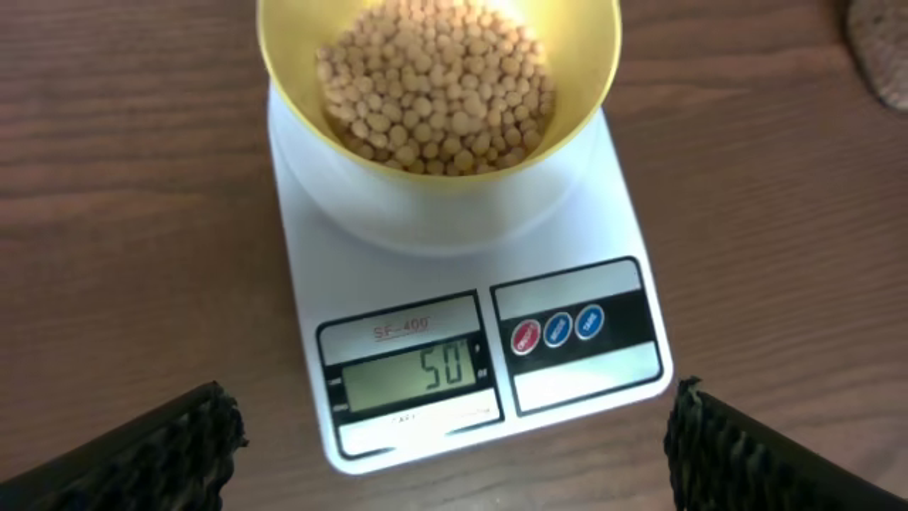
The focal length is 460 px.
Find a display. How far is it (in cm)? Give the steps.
Location: (423, 371)
Edges: (346, 389), (469, 361)
Size in the image = √((469 − 346)² + (389 − 361)²) = 126 px
True size ≈ 5.1 cm
Depth = focal length × true size ÷ size in the image = 460 × 5.1 ÷ 126 = 18.6 cm
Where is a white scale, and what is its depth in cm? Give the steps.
Location: (477, 347)
Edges: (294, 286), (635, 218)
Size in the image = √((635 − 294)² + (286 − 218)²) = 348 px
True size ≈ 15.0 cm
Depth = focal length × true size ÷ size in the image = 460 × 15.0 ÷ 348 = 19.8 cm
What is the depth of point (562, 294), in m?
0.198
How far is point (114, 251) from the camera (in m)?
0.205
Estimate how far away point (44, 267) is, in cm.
20.1
